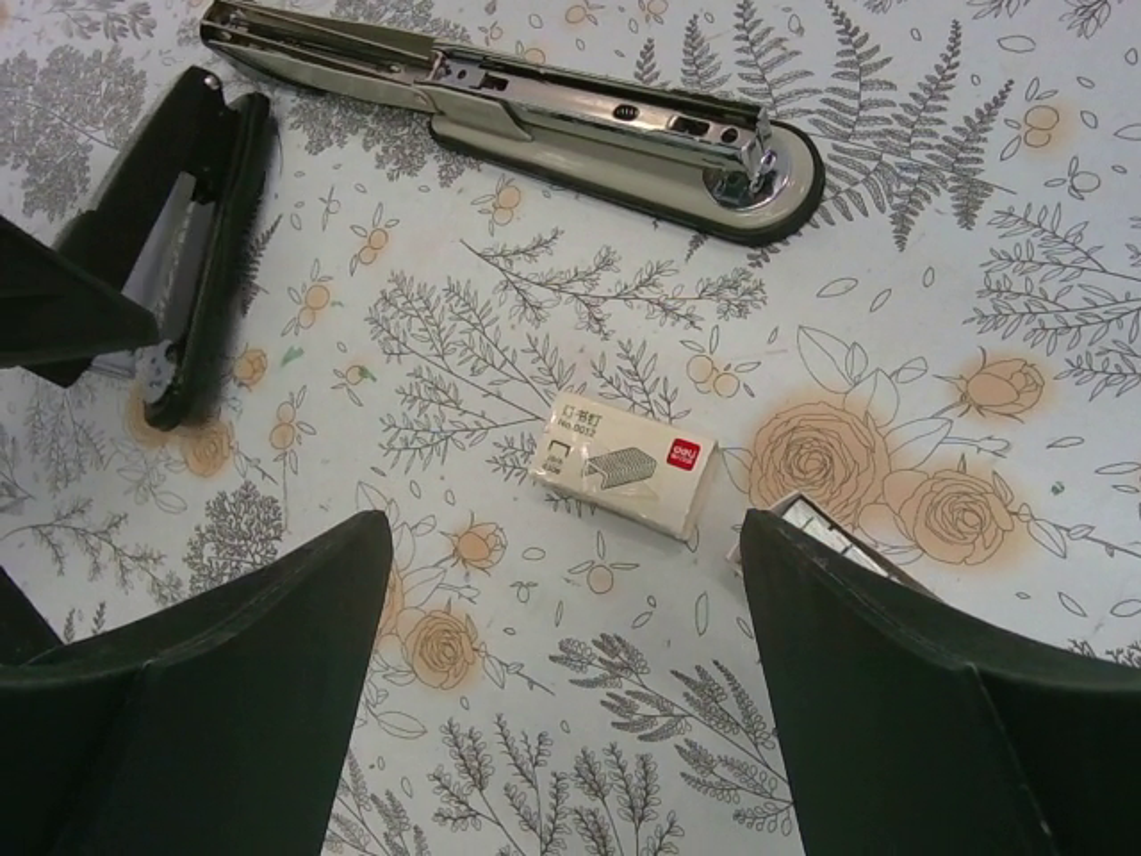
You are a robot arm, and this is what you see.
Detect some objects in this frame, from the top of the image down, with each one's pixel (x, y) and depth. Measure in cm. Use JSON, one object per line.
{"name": "silver metal stapler", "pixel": [701, 163], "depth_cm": 22.1}
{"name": "black stapler", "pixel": [143, 282], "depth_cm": 31.2}
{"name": "small white staple box", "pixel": [658, 475], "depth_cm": 21.2}

